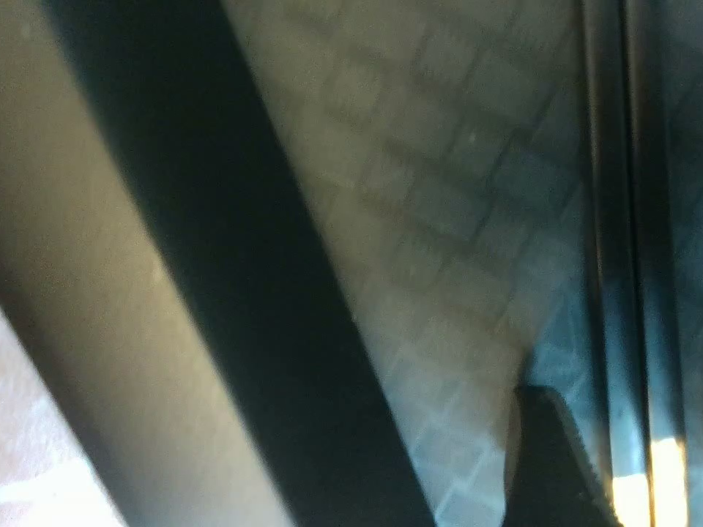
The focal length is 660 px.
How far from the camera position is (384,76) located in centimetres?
9.8

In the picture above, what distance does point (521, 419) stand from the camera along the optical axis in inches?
4.04

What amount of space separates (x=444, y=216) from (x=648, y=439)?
0.05 m

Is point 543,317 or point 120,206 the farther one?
point 543,317

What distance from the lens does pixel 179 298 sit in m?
0.08

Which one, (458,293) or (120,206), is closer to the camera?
(120,206)

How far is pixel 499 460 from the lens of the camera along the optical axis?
117 mm

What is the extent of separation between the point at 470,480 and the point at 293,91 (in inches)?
2.90

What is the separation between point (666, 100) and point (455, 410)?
0.06m

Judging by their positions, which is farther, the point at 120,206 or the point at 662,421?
the point at 662,421

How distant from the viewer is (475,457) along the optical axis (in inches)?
4.58

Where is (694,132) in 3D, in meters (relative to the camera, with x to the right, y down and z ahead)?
(0.052, -0.020, 0.098)

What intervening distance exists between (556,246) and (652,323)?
0.02m

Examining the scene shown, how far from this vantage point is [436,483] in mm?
118

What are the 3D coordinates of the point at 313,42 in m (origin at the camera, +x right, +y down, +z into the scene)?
(-0.006, -0.032, 0.098)

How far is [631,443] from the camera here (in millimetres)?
112

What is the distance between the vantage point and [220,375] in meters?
0.08

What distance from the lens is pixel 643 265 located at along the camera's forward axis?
0.341 feet

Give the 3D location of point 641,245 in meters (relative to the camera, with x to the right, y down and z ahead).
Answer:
(0.046, -0.003, 0.103)
